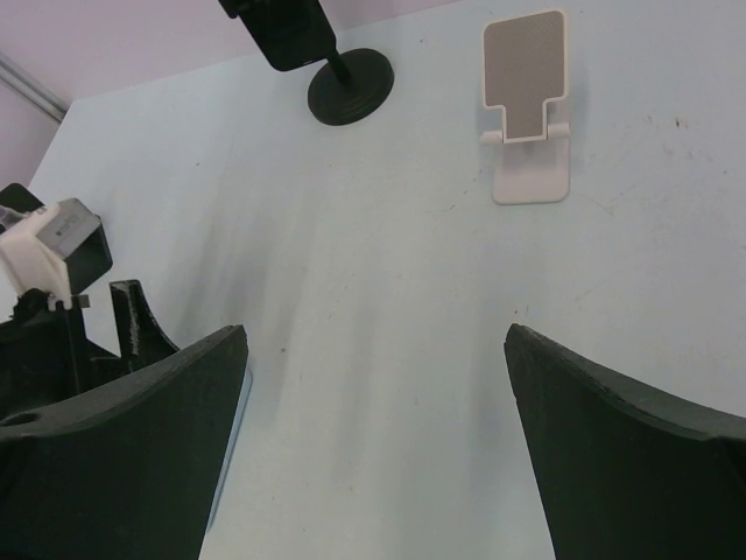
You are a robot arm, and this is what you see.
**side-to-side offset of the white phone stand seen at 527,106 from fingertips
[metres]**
right by 0.119

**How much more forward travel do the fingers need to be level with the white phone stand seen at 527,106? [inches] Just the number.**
9.9

